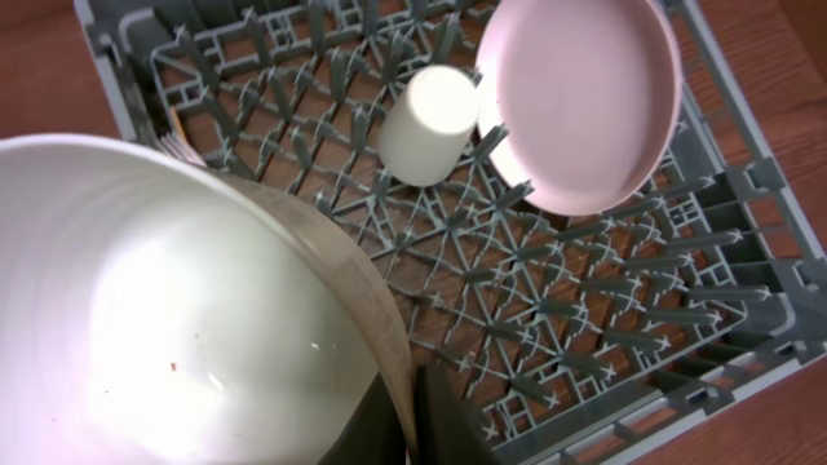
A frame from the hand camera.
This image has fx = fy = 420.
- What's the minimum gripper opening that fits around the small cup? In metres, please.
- 0.064 meters
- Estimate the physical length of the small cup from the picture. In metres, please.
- 0.104 meters
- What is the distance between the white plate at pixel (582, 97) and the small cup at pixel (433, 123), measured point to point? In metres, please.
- 0.124 meters
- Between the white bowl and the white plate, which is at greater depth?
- the white plate
